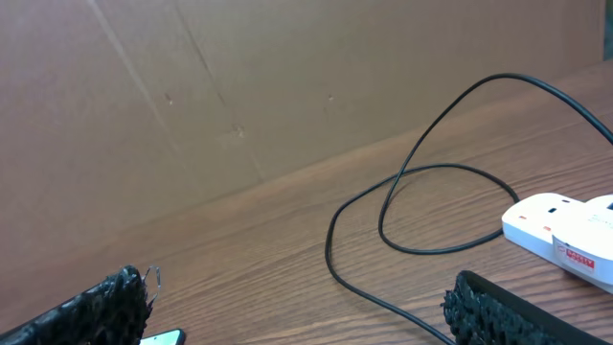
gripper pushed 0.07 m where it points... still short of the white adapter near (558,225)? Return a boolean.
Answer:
true
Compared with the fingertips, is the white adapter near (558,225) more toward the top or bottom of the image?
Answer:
top
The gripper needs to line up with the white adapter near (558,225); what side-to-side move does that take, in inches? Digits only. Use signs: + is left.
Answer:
-7.9
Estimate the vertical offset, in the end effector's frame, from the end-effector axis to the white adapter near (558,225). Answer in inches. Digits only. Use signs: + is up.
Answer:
-2.7
